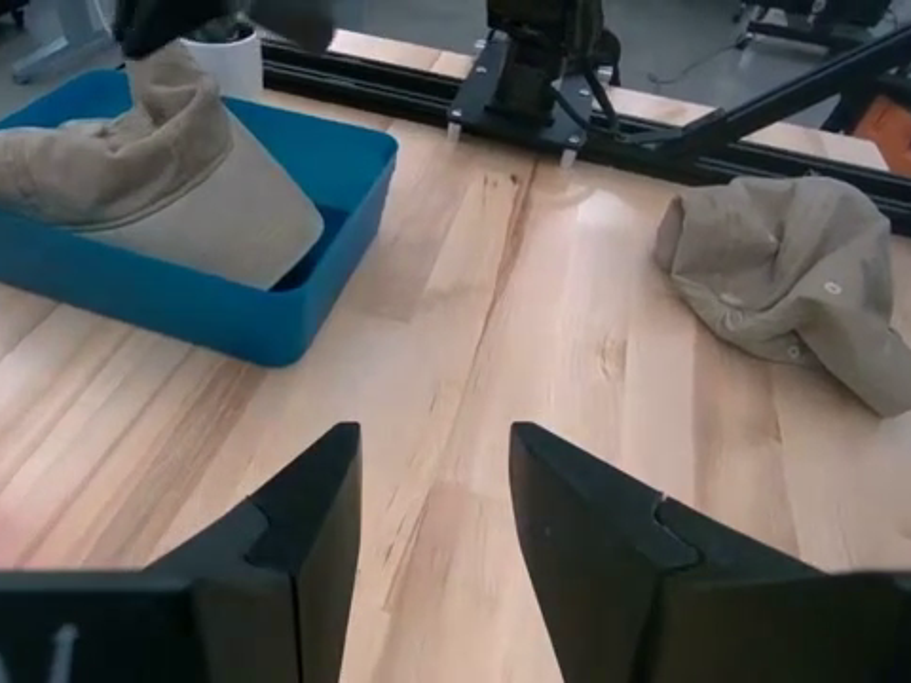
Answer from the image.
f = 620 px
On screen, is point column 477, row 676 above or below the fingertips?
below
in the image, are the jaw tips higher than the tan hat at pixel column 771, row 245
no
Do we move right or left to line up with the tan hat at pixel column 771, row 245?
right
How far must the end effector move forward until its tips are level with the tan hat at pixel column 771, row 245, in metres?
0.316
